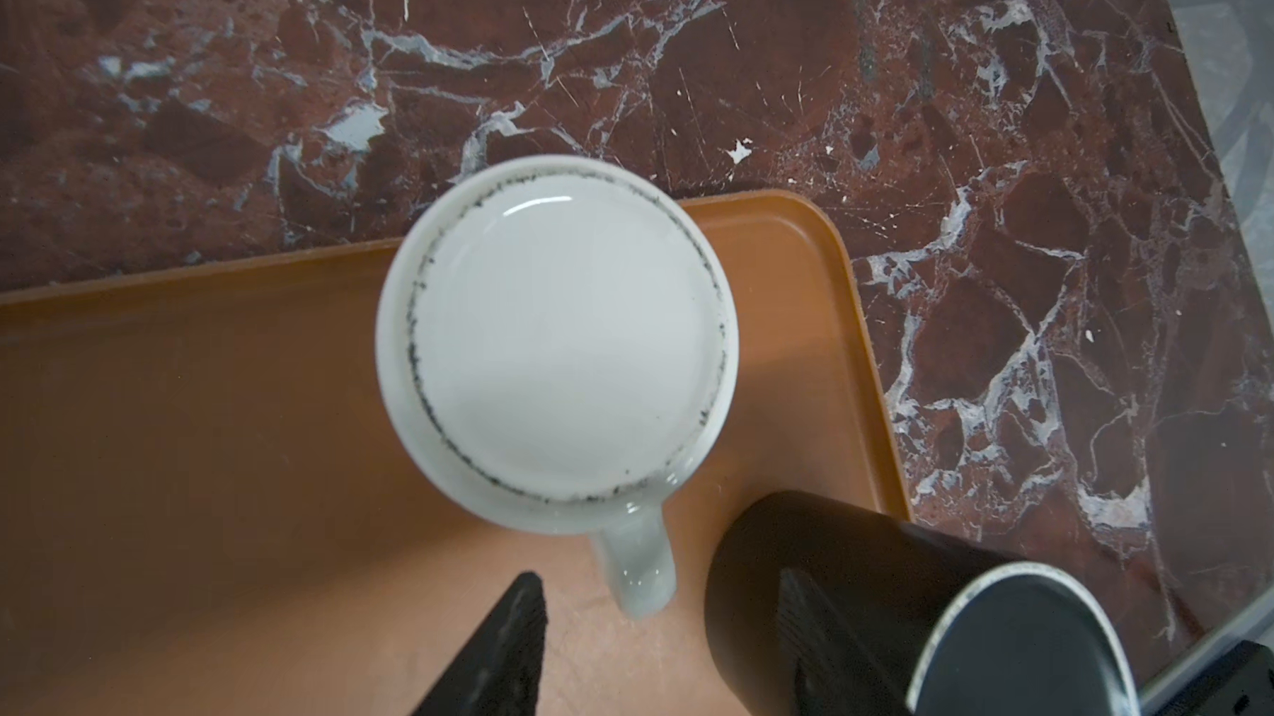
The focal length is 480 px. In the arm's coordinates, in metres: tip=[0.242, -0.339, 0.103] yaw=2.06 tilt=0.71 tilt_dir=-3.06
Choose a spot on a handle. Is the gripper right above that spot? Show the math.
Handle: at (633, 552)
Where the gripper would land: (627, 570)
Error right in the picture ≈ 0.001 m
Error up in the picture ≈ 0.004 m
Picture right, in the arm's axes = (cos(yaw), sin(yaw)) = (cos(2.06), sin(2.06)) = (-0.470, 0.883)
Picture up, in the arm's axes = (-sin(yaw), cos(yaw)) = (-0.883, -0.470)
Move = error right × picture right + error up × picture up = 0.001 × (-0.470, 0.883) + 0.004 × (-0.883, -0.470) = (-0.004, -0.001) m
Goal = tip + move = (0.242, -0.339) + (-0.004, -0.001) = (0.238, -0.340) m
Distance to move = √((-0.004)² + (-0.001)²) = 0.004 m
Lined up (within 0.02 m)? 0.004 < 0.02, so yes
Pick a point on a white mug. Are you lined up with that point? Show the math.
White mug: at (558, 334)
Where the gripper would land: (627, 570)
Error right in the picture ≈ -0.019 m
Error up in the picture ≈ 0.051 m
Picture right, in the arm's axes = (cos(yaw), sin(yaw)) = (cos(2.06), sin(2.06)) = (-0.470, 0.883)
Picture up, in the arm's axes = (-sin(yaw), cos(yaw)) = (-0.883, -0.470)
Move = error right × picture right + error up × picture up = -0.019 × (-0.470, 0.883) + 0.051 × (-0.883, -0.470) = (-0.036, -0.041) m
Goal = tip + move = (0.242, -0.339) + (-0.036, -0.041) = (0.206, -0.380) m
Distance to move = √((-0.036)² + (-0.041)²) = 0.055 m
Lined up (within 0.02 m)? 0.055 ≥ 0.02, so no
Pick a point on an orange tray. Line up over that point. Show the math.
Orange tray: at (242, 581)
Where the gripper would land: (627, 570)
Error right in the picture ≈ -0.102 m
Error up in the picture ≈ -0.011 m
Picture right, in the arm's axes = (cos(yaw), sin(yaw)) = (cos(2.06), sin(2.06)) = (-0.470, 0.883)
Picture up, in the arm's axes = (-sin(yaw), cos(yaw)) = (-0.883, -0.470)
Move = error right × picture right + error up × picture up = -0.102 × (-0.470, 0.883) + (-0.011) × (-0.883, -0.470) = (0.058, -0.085) m
Goal = tip + move = (0.242, -0.339) + (0.058, -0.085) = (0.300, -0.424) m
Distance to move = √(0.058² + (-0.085)²) = 0.103 m
Already lined up (within 0.02 m)? 0.103 ≥ 0.02, so no
